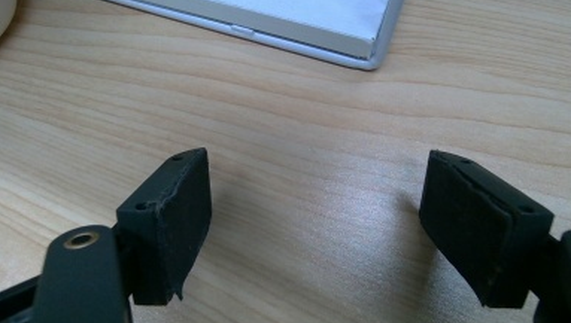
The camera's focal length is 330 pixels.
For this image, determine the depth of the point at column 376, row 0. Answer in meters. 0.130
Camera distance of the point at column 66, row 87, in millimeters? 131
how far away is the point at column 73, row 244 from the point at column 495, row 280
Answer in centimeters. 8.3
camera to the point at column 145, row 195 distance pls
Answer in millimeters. 68
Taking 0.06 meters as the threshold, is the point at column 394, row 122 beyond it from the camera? Yep
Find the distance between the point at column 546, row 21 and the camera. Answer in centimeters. 14.8
